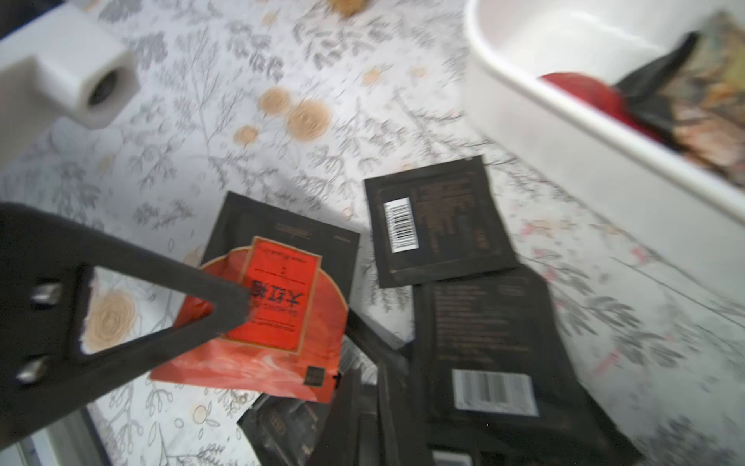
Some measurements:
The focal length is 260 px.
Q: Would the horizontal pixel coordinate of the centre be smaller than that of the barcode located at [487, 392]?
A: yes
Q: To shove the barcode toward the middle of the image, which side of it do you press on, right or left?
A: right
